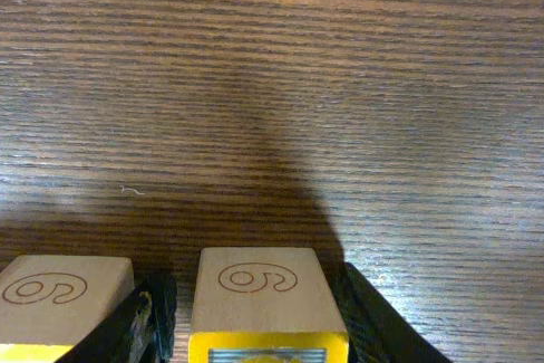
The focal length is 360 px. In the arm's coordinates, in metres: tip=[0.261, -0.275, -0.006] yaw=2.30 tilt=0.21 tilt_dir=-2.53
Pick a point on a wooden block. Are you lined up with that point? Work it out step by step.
Wooden block: at (51, 296)
Going straight down, the gripper lands at: (237, 283)
Error right in the picture ≈ -0.041 m
Error up in the picture ≈ 0.008 m (measured in the arm's xy plane; from this camera angle, the point appears below the landing spot)
Picture right, in the arm's axes = (cos(yaw), sin(yaw)) = (cos(2.30), sin(2.30)) = (-0.666, 0.746)
Picture up, in the arm's axes = (-sin(yaw), cos(yaw)) = (-0.746, -0.666)
Move = error right × picture right + error up × picture up = -0.041 × (-0.666, 0.746) + 0.008 × (-0.746, -0.666) = (0.021, -0.036) m
Goal = tip + move = (0.261, -0.275) + (0.021, -0.036) = (0.282, -0.311) m
Length of the move = √(0.021² + (-0.036)²) = 0.042 m
Lined up (within 0.02 m)? 0.042 ≥ 0.02, so no
